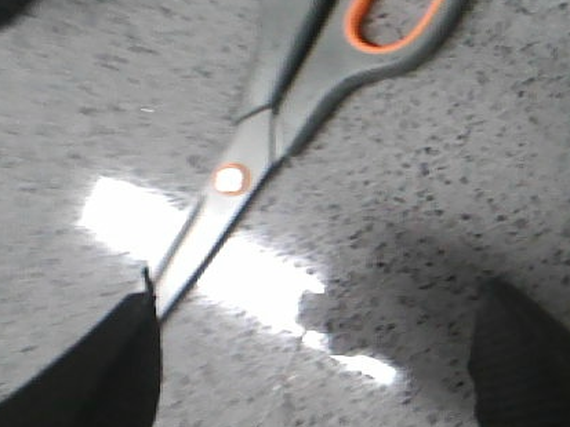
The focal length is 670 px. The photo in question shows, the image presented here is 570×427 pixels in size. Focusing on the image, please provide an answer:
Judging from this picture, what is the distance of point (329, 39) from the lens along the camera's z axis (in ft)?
0.650

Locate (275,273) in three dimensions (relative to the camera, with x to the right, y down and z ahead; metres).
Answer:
(-0.003, 0.019, 0.214)

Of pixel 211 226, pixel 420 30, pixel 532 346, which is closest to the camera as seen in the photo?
pixel 532 346

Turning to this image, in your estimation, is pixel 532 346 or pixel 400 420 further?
pixel 400 420

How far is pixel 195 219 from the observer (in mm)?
212

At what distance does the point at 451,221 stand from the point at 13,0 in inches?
6.46

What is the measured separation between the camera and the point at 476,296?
198mm

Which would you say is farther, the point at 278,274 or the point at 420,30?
the point at 278,274

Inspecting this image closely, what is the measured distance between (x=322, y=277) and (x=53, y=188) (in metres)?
0.097

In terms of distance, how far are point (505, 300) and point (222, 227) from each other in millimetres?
118

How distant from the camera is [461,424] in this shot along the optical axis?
0.200 m

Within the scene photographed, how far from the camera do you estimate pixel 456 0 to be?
0.190 meters

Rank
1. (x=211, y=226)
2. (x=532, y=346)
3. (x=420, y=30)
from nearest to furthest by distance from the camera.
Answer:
(x=532, y=346) → (x=420, y=30) → (x=211, y=226)

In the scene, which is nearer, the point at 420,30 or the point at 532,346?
the point at 532,346

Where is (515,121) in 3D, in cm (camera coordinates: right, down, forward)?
(6.8, -2.7, 19.6)

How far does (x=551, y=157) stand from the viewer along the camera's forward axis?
19.3cm

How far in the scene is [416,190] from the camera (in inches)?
7.98

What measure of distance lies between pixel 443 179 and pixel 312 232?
4.3 cm

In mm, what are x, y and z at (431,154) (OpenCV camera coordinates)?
(44, -18, 202)

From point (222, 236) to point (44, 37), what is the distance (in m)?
0.096

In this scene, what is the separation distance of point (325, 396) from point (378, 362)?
0.063 ft

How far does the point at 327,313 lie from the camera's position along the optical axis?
0.209 metres

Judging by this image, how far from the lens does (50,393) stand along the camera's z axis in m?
0.086
